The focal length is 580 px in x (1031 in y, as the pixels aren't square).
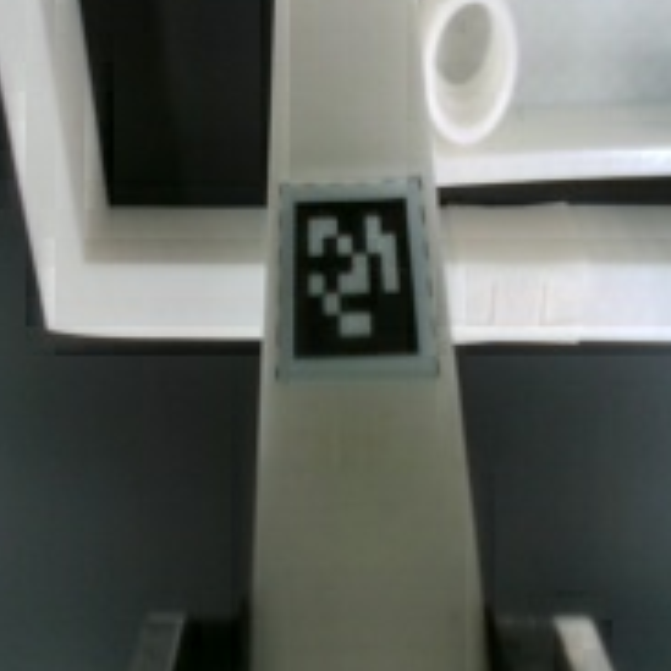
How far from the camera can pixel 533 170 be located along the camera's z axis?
0.221 m

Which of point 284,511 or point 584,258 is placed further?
point 584,258

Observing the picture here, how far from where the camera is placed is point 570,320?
239 mm

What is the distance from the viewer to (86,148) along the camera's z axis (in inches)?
9.37

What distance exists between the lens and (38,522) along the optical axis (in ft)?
1.054

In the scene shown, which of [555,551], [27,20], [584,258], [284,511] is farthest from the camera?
[555,551]

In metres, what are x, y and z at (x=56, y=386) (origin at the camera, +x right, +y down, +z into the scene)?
(-0.142, 0.015, 0.293)

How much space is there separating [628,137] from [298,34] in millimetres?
158

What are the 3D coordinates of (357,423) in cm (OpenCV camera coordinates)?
(0.3, 0.7, 8.5)

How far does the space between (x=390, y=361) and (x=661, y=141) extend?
0.575 ft

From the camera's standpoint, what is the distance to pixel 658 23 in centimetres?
23.0

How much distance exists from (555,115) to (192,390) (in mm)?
183

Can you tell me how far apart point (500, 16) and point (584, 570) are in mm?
195

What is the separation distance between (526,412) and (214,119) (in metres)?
0.170

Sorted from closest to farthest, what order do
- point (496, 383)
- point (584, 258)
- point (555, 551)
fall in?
point (584, 258) → point (496, 383) → point (555, 551)

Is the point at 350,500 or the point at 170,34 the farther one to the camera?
the point at 170,34

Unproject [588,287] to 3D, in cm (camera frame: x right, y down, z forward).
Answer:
(10.1, -1.1, 23.4)

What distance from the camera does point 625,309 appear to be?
23.7 cm

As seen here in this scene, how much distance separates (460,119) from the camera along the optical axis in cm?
21.7

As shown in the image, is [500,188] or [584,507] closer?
[500,188]

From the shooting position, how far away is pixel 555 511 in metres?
0.310

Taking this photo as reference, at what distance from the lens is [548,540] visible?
0.316 metres

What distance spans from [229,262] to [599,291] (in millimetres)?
150
